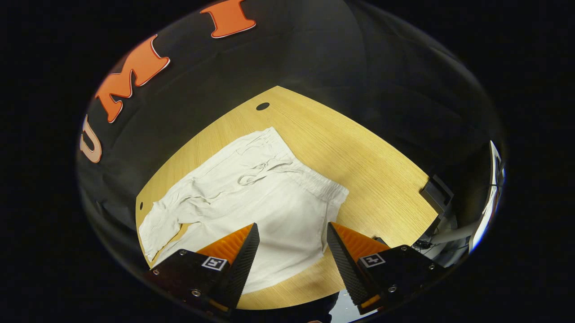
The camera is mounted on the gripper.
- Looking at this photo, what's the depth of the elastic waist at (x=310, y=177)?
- 24.8 cm, roughly.
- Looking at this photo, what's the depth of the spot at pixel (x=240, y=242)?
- 10.2 cm, roughly.
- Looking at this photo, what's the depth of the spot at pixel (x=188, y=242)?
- 23.3 cm, roughly.
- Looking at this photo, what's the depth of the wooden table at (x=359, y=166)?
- 25.9 cm, roughly.
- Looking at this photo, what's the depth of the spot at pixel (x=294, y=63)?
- 47.6 cm, roughly.
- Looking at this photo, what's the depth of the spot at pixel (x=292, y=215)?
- 21.4 cm, roughly.
